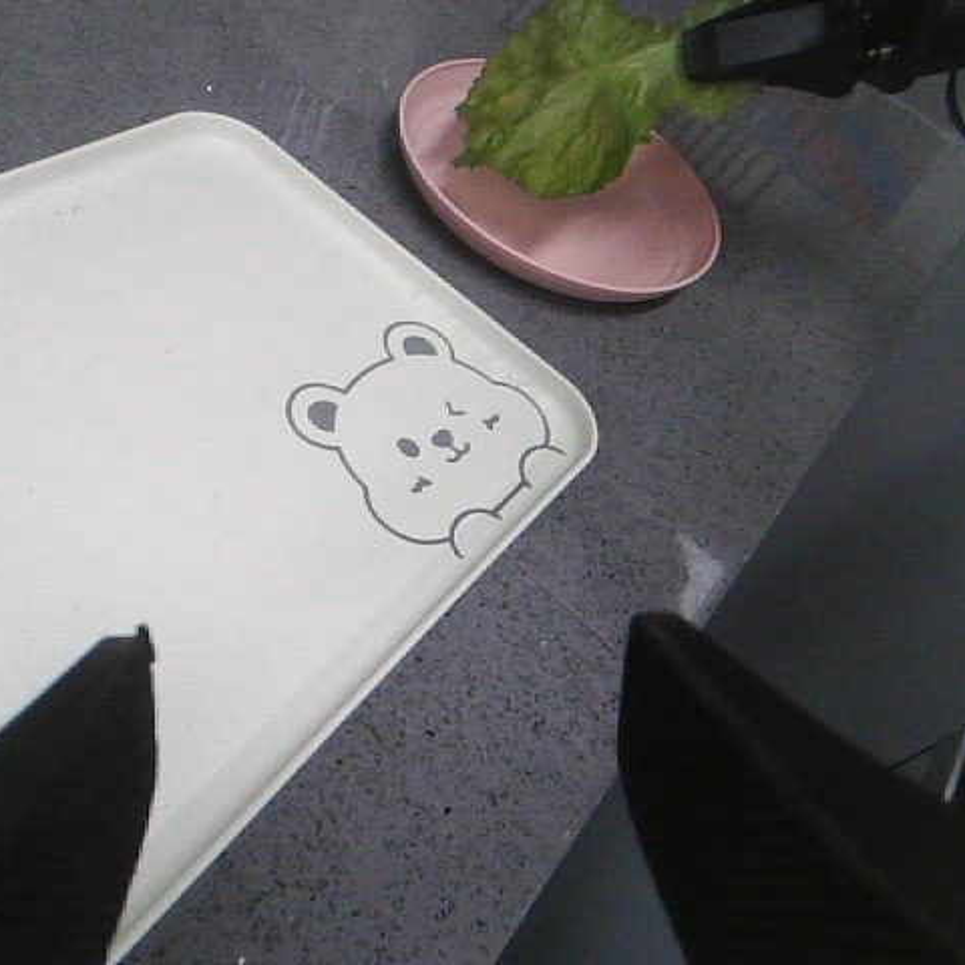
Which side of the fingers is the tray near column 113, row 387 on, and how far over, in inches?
Left: 4.0 in.
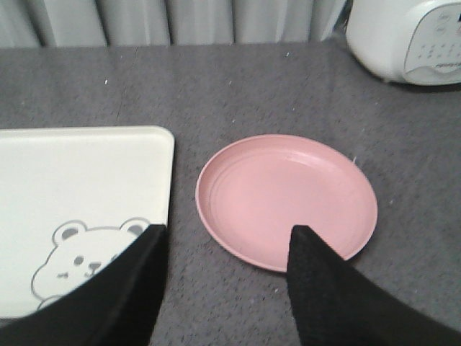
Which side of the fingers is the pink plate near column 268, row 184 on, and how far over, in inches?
Right: 2.0 in.
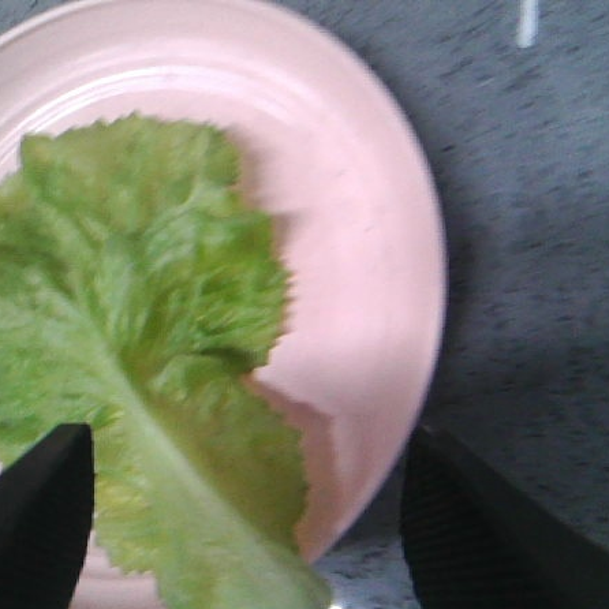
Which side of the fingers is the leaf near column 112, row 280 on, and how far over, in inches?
Left: 1.7 in.
